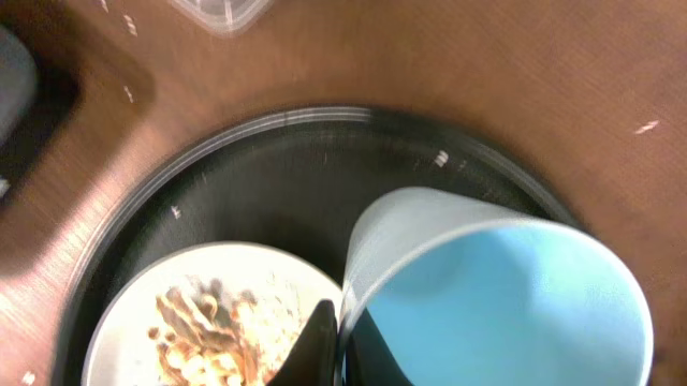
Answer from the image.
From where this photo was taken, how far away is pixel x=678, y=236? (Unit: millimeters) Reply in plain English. The camera is separated from pixel x=678, y=236 by 226 mm.
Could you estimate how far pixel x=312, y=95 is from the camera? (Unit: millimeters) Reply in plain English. The z-distance from the camera to pixel x=312, y=95 is 240 mm.
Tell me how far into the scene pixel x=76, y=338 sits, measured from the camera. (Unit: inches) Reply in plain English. Pixel x=76, y=338 has a depth from the camera of 8.9 in.
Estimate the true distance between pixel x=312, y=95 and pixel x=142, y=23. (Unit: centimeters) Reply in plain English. A straight line from pixel x=312, y=95 to pixel x=142, y=23 would be 13.5 cm long.
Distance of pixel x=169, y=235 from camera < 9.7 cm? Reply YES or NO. NO
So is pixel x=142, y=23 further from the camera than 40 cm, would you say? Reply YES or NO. NO
